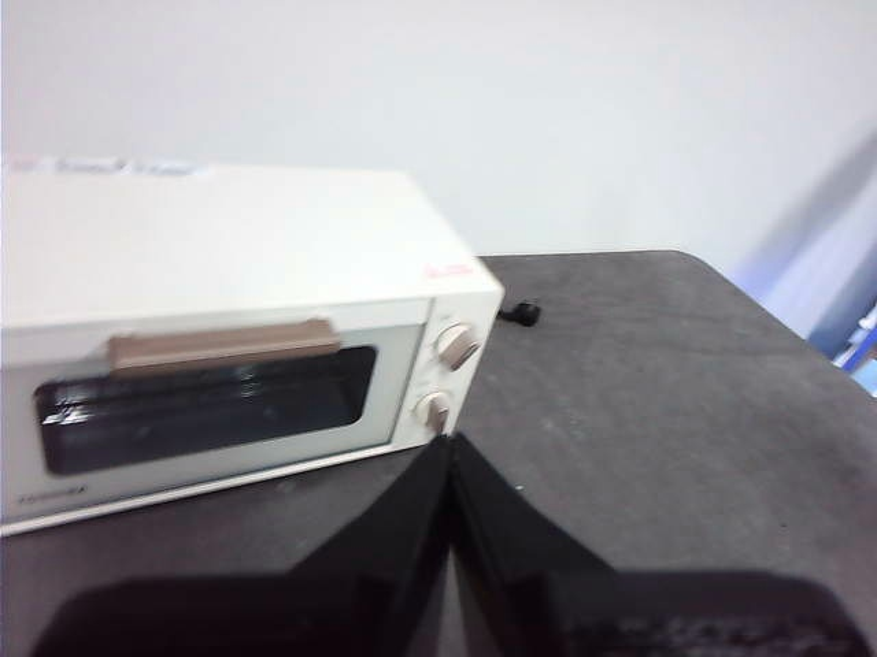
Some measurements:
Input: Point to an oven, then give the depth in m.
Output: [235, 356], 0.383 meters
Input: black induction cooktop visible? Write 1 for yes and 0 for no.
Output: 0
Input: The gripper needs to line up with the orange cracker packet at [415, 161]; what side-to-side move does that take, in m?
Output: I can't see the orange cracker packet here.
